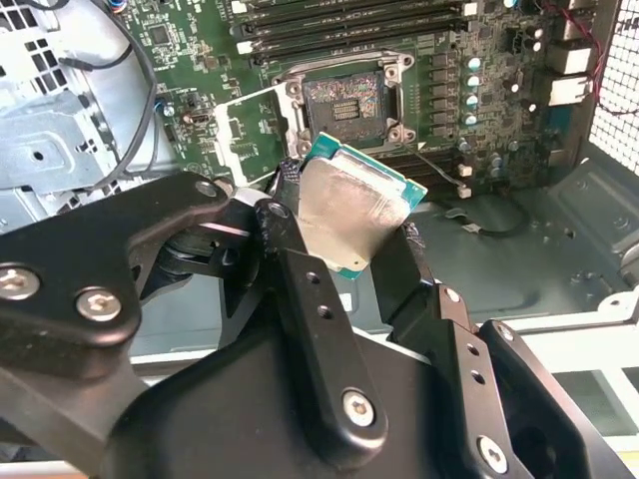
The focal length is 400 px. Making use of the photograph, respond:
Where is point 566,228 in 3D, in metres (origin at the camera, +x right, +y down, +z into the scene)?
(0.166, -0.006, 0.262)

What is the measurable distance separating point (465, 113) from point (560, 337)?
17.1cm

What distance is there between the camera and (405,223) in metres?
0.151

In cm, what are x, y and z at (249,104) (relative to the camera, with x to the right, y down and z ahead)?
(-5.2, -10.1, 29.9)

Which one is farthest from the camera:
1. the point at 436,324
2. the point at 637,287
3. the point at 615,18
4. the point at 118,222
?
the point at 615,18

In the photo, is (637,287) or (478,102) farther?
(478,102)

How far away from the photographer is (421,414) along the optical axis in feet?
0.248

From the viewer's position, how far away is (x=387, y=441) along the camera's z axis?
6.6 cm

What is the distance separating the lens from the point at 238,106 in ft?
0.984

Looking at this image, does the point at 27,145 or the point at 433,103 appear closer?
the point at 27,145

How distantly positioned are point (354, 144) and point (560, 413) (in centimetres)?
25.4

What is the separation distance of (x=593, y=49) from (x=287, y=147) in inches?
8.50

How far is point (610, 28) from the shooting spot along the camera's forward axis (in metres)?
0.234

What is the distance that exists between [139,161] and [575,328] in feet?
1.133

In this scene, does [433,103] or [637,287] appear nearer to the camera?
[637,287]

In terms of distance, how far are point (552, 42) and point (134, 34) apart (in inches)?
11.24

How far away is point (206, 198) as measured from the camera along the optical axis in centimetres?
10.0

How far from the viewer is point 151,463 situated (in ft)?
0.160

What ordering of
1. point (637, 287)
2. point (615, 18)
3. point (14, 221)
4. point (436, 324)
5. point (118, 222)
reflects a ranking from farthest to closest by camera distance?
1. point (14, 221)
2. point (615, 18)
3. point (637, 287)
4. point (436, 324)
5. point (118, 222)

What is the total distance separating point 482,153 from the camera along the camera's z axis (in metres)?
0.318

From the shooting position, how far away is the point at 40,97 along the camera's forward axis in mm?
269

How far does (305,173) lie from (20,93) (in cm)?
23.0

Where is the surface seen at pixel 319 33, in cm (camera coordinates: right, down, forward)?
(0.1, -13.9, 26.8)
